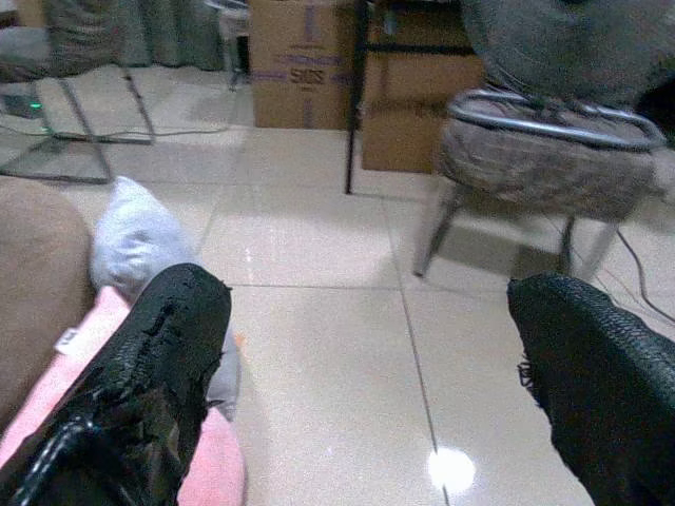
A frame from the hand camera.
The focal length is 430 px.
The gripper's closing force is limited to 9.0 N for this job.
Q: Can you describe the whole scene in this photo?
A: The photo looks across a shiny, pale tiled floor indoors, with chairs and cardboard boxes in the background. Two dark, textured gripper fingers reach in from the lower left and lower right. On the left are a pink item, a pale cushion-like object and something large and brown.
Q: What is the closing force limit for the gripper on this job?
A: The closing force limit is 9.0 N.
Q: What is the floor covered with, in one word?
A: Tiles
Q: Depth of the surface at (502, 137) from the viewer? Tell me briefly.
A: 850 mm from the camera.
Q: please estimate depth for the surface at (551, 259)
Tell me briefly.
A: It's 1207 mm away.
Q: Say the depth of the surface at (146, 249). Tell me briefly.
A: Around 600 mm.
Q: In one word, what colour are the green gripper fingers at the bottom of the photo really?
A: Black
